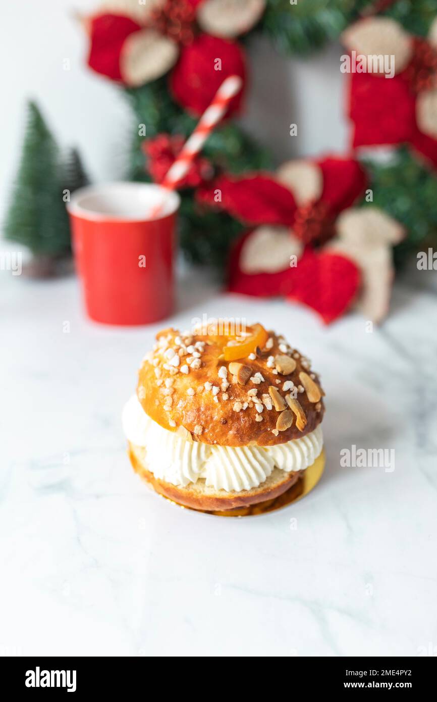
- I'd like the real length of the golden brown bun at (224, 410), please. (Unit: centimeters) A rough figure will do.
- 9 centimeters.
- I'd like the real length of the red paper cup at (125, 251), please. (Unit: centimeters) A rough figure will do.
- 9 centimeters.
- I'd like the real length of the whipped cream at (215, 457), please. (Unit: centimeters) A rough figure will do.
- 9 centimeters.
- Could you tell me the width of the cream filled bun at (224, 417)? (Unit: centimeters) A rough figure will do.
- 10 centimeters.
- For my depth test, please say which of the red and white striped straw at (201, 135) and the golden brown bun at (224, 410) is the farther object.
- The red and white striped straw.
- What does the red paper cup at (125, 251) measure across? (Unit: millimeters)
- 63 millimeters.
